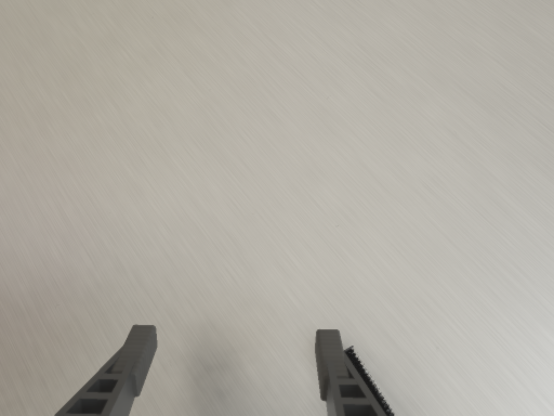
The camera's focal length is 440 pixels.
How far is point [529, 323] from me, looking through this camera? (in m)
0.164
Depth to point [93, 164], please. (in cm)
21.6
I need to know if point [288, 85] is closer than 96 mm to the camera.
No.
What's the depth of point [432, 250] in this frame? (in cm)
17.8
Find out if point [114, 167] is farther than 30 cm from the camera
No.
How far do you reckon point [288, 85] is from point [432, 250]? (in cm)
10.3
